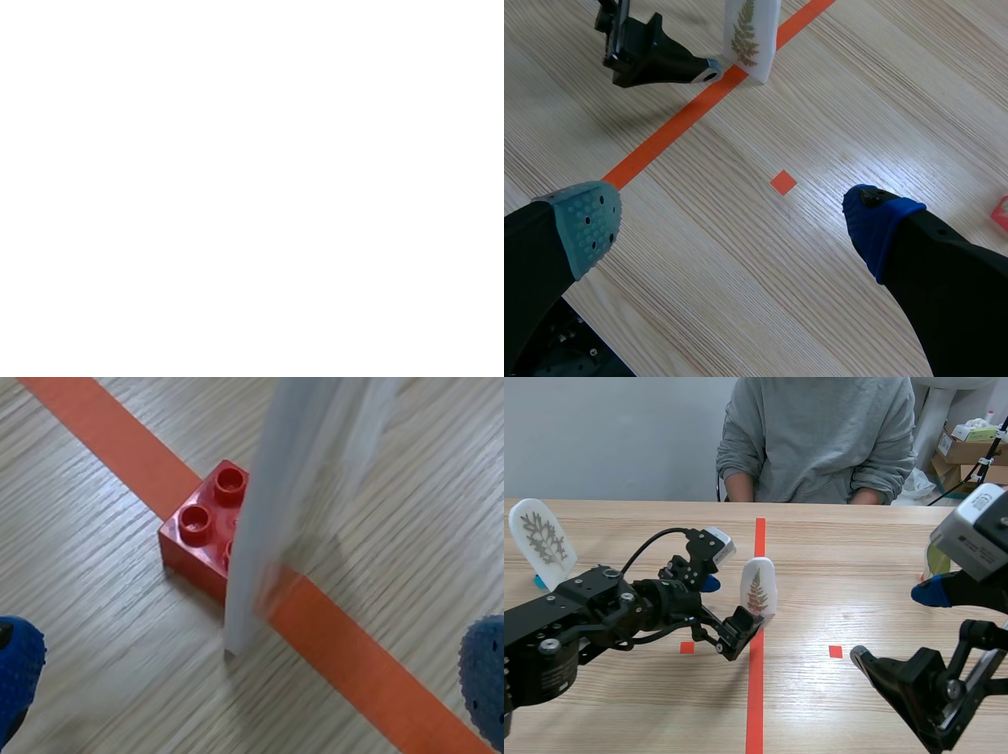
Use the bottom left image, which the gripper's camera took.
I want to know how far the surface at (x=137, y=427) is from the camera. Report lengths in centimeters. 18.5 cm.
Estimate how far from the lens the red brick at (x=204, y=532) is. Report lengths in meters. 0.152 m.
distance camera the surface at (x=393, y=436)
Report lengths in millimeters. 195 mm.
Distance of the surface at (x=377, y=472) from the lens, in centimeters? 18.9 cm.
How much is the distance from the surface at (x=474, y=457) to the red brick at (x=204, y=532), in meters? 0.105 m.
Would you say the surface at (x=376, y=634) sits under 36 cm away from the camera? Yes.
